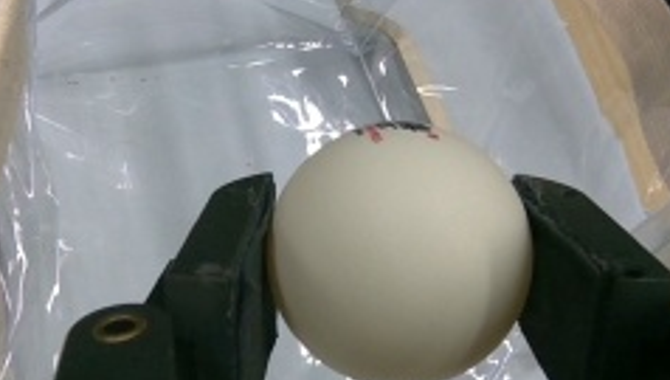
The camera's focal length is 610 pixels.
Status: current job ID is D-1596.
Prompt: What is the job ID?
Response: The job ID is D-1596.

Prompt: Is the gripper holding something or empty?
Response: Holding something

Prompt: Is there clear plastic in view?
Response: Yes, there is.

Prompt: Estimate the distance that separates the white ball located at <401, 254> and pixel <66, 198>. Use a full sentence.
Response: The real-world distance between the white ball located at <401, 254> and pixel <66, 198> is approximately 256 millimetres.

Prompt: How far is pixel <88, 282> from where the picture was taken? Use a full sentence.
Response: The camera depth at pixel <88, 282> is 283 millimetres.

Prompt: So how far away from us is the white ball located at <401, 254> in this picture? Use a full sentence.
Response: The camera depth at the white ball located at <401, 254> is 80 millimetres.

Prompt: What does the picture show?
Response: A dark two-jawed gripper holds a pale ball with red and black markings above shiny clear plastic.

